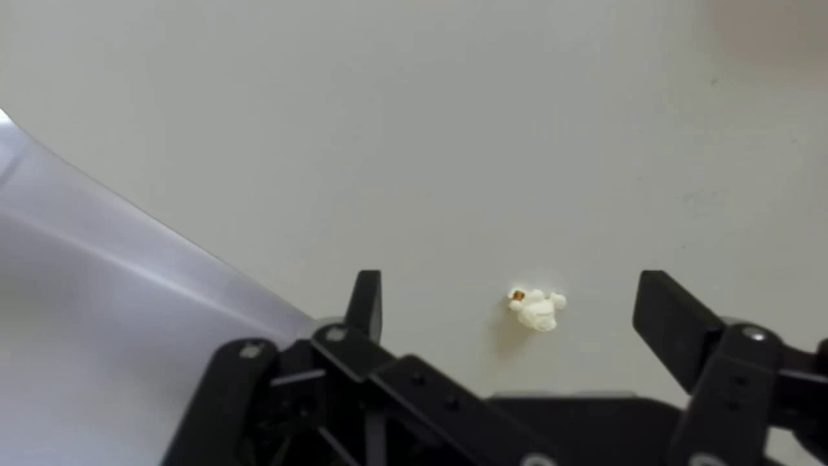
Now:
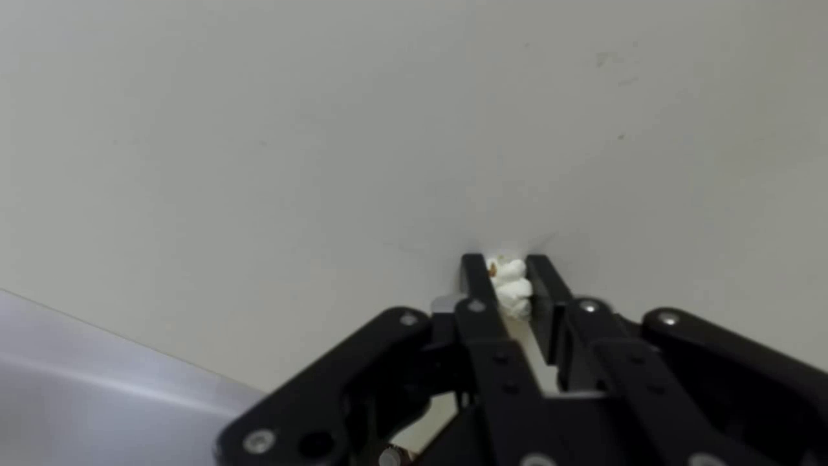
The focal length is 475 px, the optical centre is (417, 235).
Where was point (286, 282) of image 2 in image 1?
[405, 292]
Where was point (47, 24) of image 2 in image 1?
[296, 92]
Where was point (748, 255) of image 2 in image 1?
hidden
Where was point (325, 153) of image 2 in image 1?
[466, 217]
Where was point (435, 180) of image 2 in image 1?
[538, 251]
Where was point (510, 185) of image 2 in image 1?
[589, 265]
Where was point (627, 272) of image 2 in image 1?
hidden
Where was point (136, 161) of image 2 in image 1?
[326, 192]
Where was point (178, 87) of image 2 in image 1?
[377, 153]
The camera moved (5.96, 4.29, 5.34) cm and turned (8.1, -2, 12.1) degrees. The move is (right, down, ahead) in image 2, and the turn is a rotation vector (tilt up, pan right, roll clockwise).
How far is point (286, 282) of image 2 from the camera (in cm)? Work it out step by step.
In image 1: (405, 292)
Lens distortion: small
Without the rotation = (405, 292) rotated by (-8.1, 2, -12.1) degrees = (441, 361)
Disparity in x = 441 - 286 = 155 px
Pixels from centre = 441 - 417 = 24 px
Depth = (focal length * move right - pixels from centre * move ahead) / disparity = (475 * 5.96 - 24 * 5.34) / 155 = (2831 - 128.16) / 155 = 2702.84 / 155 = 17.4 cm
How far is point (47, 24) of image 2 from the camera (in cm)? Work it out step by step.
In image 1: (296, 92)
Lens distortion: small
Without the rotation = (296, 92) rotated by (-8.1, 2, -12.1) degrees = (297, 189)
Disparity in x = 297 - 47 = 250 px
Pixels from centre = 297 - 417 = -120 px
Depth = (focal length * move right - pixels from centre * move ahead) / disparity = (475 * 5.96 - (-120) * 5.34) / 250 = (2831 - (-640.8)) / 250 = 3471.8 / 250 = 13.9 cm
